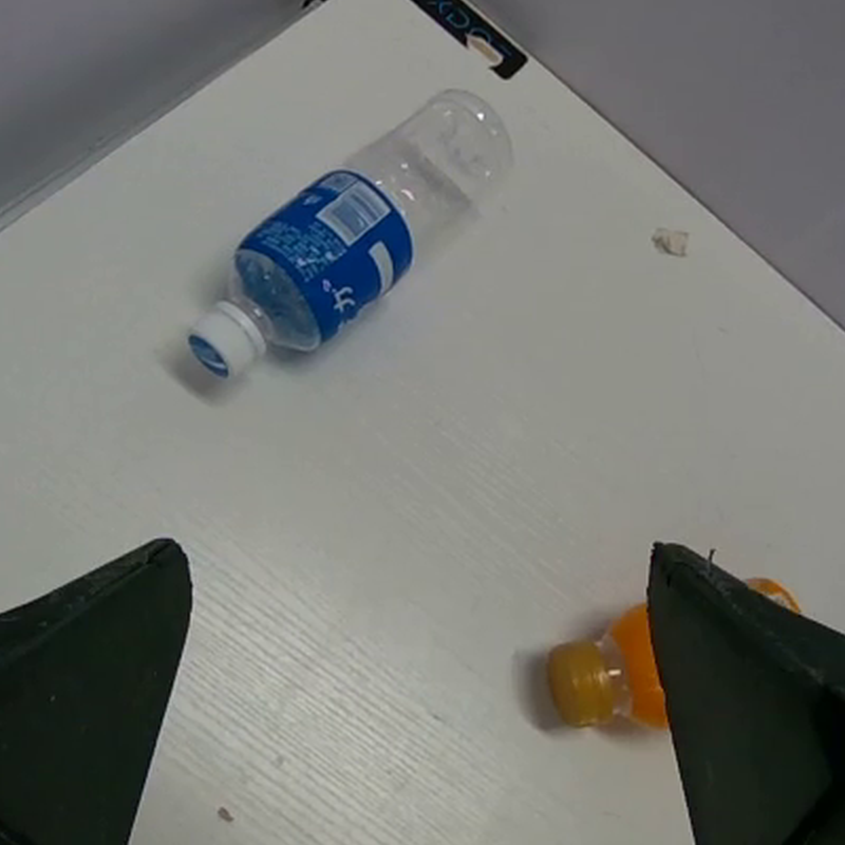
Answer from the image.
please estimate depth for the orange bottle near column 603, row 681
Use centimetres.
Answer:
38.7 cm
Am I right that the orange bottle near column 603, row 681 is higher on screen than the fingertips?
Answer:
No
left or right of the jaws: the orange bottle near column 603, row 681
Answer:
Right
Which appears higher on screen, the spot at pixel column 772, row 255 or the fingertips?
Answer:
The spot at pixel column 772, row 255
